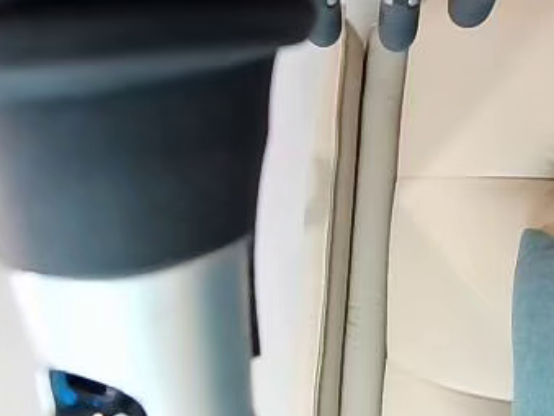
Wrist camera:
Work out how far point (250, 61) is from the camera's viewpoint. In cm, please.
The camera sees point (250, 61) at a depth of 6.1 cm.
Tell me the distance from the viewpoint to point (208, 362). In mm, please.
The estimated depth of point (208, 362) from the camera is 77 mm.
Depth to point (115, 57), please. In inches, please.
Looking through the camera, point (115, 57) is about 2.2 in away.
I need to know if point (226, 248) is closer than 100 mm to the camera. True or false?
True.
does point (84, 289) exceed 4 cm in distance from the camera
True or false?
True.
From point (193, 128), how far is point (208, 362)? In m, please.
Taking depth into account, point (193, 128) and point (208, 362) are 0.036 m apart.
